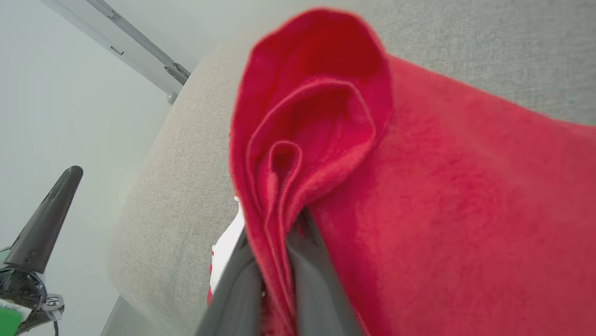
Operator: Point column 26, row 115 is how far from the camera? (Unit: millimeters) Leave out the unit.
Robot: 699
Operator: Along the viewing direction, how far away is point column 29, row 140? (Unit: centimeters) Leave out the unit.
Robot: 70.5
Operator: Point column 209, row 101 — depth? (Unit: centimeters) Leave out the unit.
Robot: 43.0
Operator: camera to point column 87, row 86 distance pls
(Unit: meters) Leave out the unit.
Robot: 0.809
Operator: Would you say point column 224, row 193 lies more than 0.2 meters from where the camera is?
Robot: yes
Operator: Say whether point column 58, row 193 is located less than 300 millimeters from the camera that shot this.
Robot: yes
